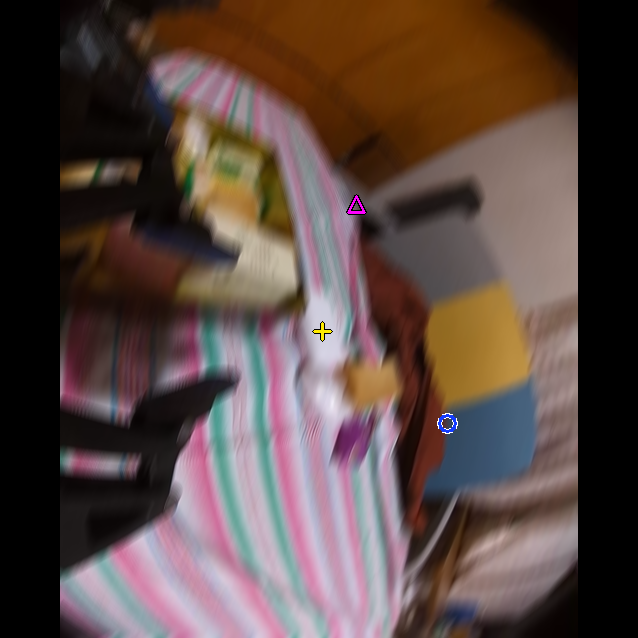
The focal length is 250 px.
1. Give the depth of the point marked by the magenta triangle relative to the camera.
77.6 cm
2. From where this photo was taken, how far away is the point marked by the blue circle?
69.3 cm
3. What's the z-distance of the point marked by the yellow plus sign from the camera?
27.5 cm
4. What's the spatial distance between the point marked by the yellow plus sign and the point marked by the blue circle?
74.2 cm
